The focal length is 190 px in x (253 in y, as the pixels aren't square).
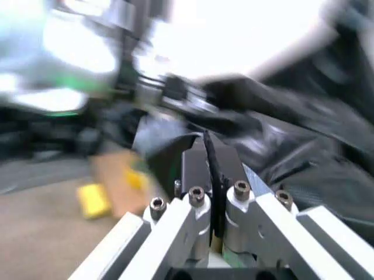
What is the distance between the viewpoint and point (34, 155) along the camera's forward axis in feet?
2.549

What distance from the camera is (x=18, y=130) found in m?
0.753

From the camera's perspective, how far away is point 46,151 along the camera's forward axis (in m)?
0.794

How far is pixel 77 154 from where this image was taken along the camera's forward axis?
0.844m

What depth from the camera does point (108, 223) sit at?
648 millimetres

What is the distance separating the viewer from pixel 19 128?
75.5cm
